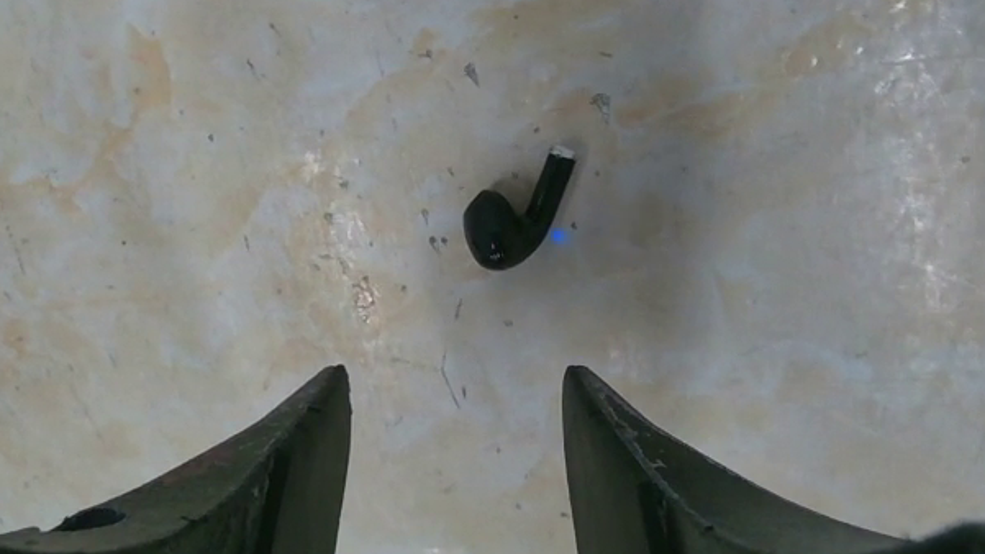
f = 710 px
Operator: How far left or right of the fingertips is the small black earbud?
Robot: That's 0.4 inches right.
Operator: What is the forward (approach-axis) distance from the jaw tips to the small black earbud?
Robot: Estimated 1.3 inches.
